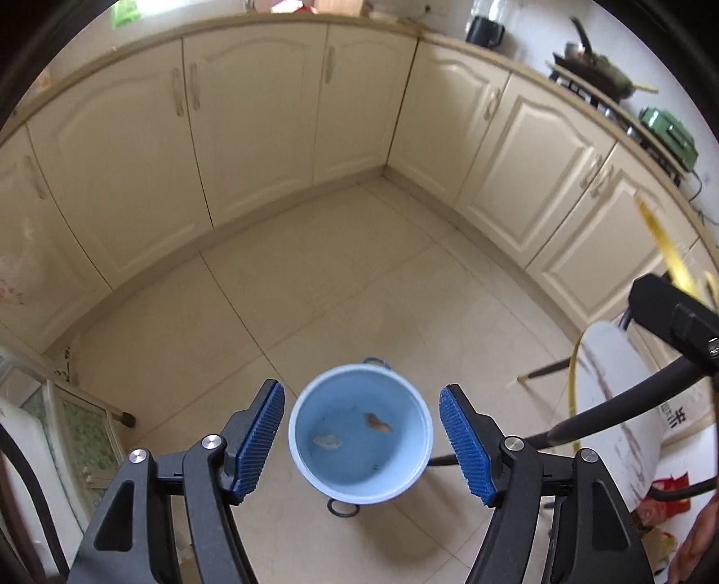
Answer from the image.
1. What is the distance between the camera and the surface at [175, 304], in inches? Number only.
30.8
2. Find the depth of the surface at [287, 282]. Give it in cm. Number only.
89.7
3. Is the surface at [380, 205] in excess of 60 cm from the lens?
yep
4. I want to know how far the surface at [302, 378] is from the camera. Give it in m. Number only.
0.750
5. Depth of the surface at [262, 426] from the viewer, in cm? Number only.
7.9
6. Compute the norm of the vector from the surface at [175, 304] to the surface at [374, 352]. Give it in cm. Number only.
66.0
